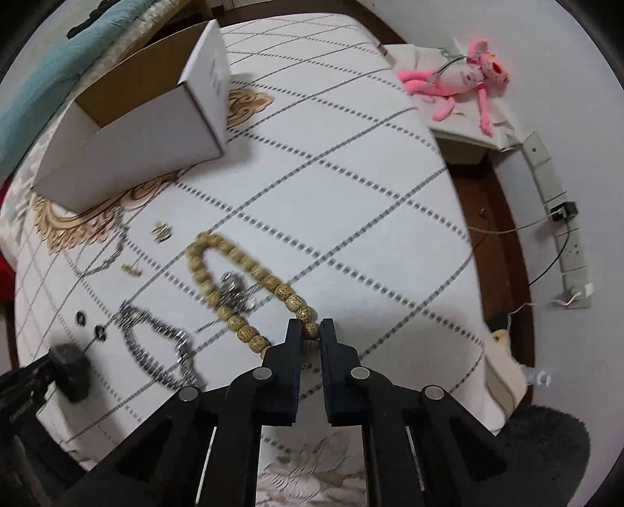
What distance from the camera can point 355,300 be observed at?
129 mm

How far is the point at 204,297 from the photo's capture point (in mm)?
133

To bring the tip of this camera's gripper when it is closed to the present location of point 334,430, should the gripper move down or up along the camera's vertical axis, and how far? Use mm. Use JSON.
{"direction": "down", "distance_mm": 59}

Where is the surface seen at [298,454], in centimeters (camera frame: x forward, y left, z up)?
(11.2, 0.7, -11.4)

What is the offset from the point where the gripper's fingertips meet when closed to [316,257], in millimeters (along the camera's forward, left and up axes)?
(6, -2, 41)

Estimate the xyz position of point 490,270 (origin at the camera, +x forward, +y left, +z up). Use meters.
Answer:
(0.552, -0.519, -0.014)

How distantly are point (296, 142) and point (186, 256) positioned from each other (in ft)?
0.346

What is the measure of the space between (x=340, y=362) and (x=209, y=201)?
4.95 inches

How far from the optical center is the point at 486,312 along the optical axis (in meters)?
0.532

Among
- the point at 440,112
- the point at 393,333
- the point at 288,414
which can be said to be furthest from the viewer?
the point at 440,112

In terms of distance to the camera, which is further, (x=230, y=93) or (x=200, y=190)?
(x=230, y=93)

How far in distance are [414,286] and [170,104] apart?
0.172 meters

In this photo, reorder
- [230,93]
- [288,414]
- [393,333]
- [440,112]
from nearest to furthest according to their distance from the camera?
[288,414] → [393,333] → [230,93] → [440,112]

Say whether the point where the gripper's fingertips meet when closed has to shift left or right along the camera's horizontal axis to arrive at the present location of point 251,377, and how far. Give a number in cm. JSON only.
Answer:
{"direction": "left", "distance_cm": 2.2}

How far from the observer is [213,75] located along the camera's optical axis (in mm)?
121

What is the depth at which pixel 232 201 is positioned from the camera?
0.473 ft

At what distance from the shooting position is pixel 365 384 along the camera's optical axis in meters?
0.073

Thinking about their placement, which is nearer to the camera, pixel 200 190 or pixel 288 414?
pixel 288 414

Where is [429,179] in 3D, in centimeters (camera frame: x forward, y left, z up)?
(14.1, -8.0, 5.7)

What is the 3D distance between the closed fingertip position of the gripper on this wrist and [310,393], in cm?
3.6

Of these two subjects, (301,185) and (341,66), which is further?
(341,66)

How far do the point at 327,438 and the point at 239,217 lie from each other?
0.144m

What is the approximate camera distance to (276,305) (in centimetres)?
13.1

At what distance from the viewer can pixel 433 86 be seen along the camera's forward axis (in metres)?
0.445

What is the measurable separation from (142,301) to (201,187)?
0.290 feet

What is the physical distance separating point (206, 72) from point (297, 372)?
179 mm

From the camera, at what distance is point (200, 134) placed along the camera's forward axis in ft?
0.408
